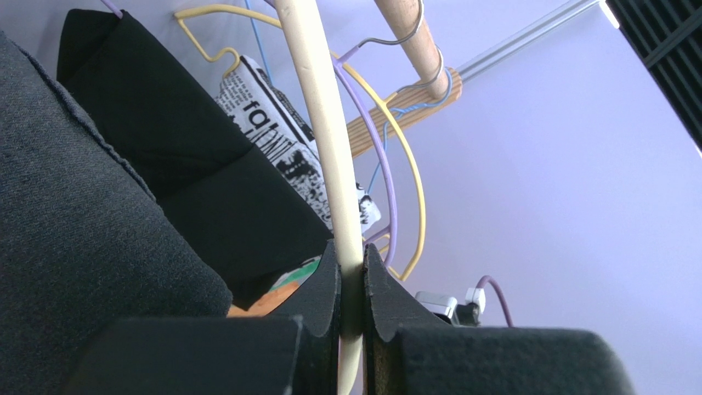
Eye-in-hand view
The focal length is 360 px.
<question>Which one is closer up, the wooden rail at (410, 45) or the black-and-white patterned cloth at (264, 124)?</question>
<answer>wooden rail</answer>
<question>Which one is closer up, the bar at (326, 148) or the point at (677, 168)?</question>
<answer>bar at (326, 148)</answer>
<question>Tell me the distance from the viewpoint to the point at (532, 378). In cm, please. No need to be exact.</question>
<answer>3</answer>
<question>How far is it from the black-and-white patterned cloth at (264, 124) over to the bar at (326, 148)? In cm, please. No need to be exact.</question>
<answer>33</answer>
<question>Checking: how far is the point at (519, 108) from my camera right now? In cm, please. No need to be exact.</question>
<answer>87</answer>
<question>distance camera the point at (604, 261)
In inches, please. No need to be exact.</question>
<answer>30</answer>
